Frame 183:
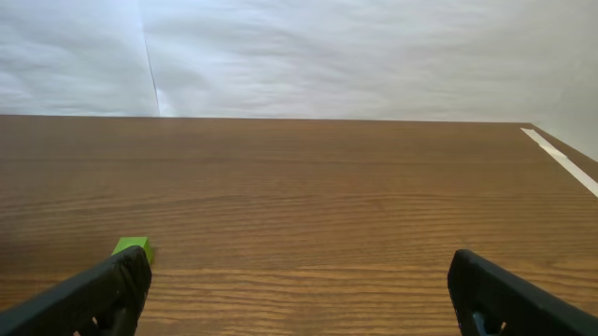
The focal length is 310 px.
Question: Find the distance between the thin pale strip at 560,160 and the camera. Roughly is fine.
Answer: 52 centimeters

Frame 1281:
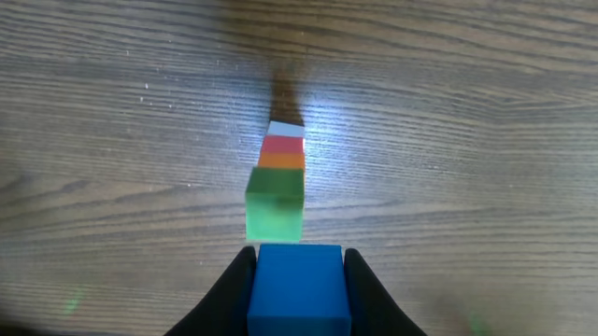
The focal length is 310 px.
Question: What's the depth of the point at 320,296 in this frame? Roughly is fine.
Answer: 7 centimeters

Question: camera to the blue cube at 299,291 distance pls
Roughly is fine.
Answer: 7 centimeters

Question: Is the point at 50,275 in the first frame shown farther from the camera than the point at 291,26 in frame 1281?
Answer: yes

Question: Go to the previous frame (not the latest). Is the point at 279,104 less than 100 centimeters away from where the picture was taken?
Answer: yes

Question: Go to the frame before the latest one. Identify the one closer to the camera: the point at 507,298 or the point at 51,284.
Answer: the point at 507,298

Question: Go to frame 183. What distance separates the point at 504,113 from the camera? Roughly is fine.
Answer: 63 centimeters

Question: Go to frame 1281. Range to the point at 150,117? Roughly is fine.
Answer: 22 centimeters

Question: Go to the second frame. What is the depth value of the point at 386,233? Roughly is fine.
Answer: 27 centimeters

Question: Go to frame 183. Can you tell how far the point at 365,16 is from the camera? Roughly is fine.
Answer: 53 centimeters

